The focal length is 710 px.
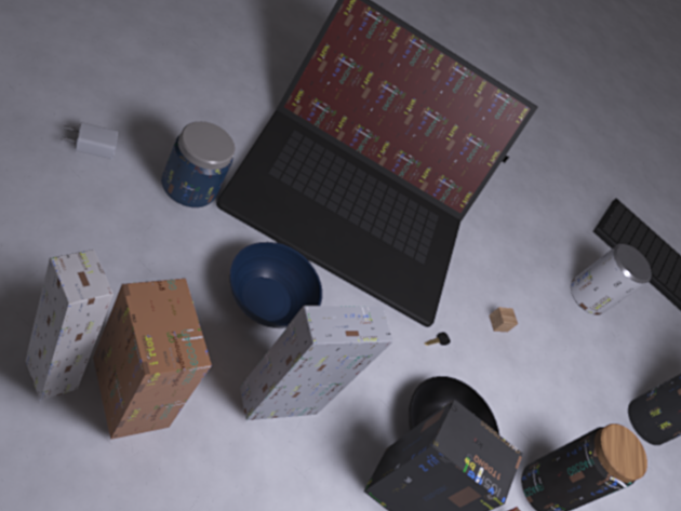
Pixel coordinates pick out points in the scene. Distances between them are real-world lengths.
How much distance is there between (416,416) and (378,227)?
292mm

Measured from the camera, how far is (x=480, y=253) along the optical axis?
113.4 cm

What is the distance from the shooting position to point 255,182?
3.249ft

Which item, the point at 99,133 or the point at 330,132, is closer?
the point at 99,133

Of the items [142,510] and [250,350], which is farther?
[250,350]

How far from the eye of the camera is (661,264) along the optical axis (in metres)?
1.313

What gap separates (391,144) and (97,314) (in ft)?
2.022

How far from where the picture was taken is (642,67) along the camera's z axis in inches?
71.61

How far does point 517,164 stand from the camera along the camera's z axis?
1320 millimetres

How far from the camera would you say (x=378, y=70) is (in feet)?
3.522

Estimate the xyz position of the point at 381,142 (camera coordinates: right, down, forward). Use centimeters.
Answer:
(6.3, -17.7, 110.5)

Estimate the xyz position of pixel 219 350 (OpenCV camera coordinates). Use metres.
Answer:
(-0.142, 0.112, 0.832)

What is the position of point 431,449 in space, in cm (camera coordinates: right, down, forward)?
(9.1, 19.4, 70.4)

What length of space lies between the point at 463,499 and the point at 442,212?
1.691 ft

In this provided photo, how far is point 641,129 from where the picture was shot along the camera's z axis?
1623mm

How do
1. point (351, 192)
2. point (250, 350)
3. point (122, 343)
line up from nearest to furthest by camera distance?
1. point (122, 343)
2. point (250, 350)
3. point (351, 192)

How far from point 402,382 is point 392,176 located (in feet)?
1.157

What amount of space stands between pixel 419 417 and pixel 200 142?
0.442m

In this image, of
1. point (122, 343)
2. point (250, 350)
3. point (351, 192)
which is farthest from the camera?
point (351, 192)

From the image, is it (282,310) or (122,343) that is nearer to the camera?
(122,343)

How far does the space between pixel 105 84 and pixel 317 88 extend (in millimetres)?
308

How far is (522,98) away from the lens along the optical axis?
108.1cm

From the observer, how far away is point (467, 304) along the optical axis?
105.6cm
